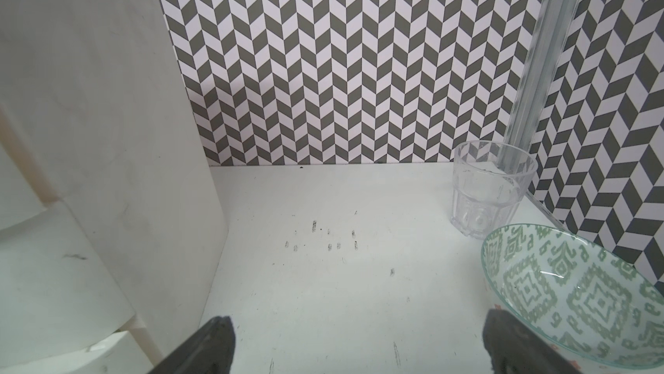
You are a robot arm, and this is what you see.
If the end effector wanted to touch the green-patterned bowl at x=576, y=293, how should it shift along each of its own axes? 7.9 inches right, 3.9 inches down, 3.8 inches forward
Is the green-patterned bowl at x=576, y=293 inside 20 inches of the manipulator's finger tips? yes
